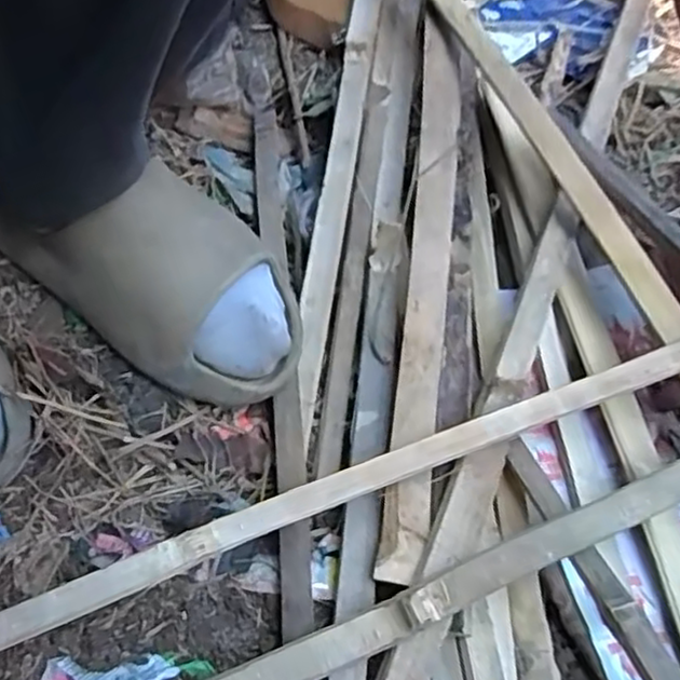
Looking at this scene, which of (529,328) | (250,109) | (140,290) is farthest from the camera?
(250,109)

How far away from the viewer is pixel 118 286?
42.3 centimetres

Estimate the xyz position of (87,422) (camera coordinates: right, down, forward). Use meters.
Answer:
(-0.147, 0.047, 0.407)

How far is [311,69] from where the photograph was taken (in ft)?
2.10

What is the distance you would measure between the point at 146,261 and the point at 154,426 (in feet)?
0.31

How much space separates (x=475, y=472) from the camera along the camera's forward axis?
0.41 meters

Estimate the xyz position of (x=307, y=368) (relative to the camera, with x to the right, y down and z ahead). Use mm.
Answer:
(-23, 19, 467)

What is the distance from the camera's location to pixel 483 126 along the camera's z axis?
592 mm

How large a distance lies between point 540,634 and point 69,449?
0.28 meters

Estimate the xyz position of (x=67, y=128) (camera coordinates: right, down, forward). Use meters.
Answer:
(-0.127, -0.096, 0.345)

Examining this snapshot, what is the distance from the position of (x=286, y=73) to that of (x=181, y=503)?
0.38 metres

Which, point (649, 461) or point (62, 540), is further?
point (649, 461)

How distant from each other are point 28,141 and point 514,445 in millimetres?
304

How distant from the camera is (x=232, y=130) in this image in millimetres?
631

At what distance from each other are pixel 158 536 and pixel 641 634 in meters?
0.25

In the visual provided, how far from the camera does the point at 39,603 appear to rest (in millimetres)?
315

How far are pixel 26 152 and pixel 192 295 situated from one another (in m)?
0.11

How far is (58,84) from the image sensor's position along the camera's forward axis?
0.33 m

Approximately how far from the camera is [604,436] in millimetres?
469

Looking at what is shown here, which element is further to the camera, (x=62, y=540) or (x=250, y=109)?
(x=250, y=109)

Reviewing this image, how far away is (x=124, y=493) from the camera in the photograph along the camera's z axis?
39.8 cm

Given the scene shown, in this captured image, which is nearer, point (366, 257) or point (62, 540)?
point (62, 540)

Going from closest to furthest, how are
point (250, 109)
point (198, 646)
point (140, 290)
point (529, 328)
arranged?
point (198, 646)
point (140, 290)
point (529, 328)
point (250, 109)
